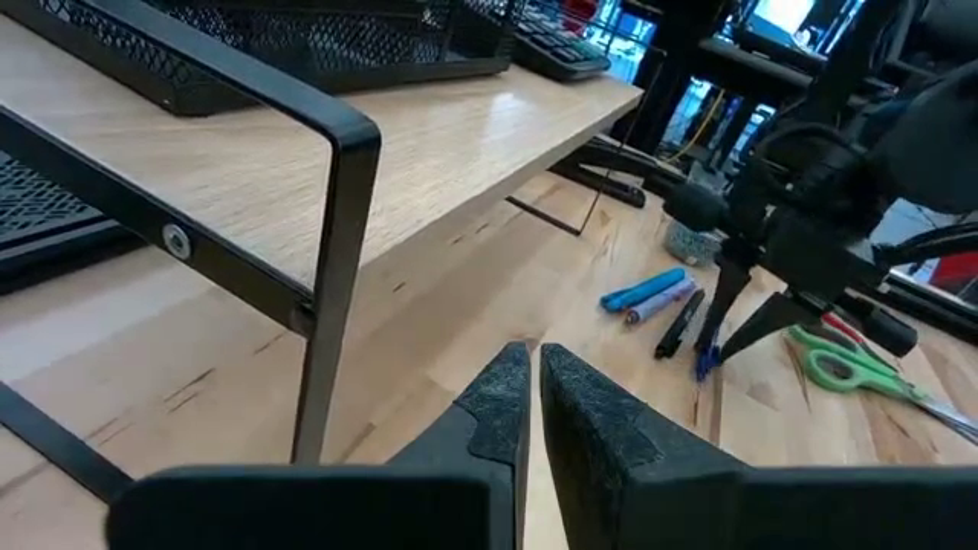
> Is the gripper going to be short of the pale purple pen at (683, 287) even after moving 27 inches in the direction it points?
No
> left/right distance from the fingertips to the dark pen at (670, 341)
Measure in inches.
right: 4.9
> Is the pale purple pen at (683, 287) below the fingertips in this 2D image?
No
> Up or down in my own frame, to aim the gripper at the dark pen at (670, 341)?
down
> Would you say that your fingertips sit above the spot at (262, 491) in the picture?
Yes
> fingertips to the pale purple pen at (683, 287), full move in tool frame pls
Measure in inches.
right: 6.5, down: 4.2, forward: 12.9
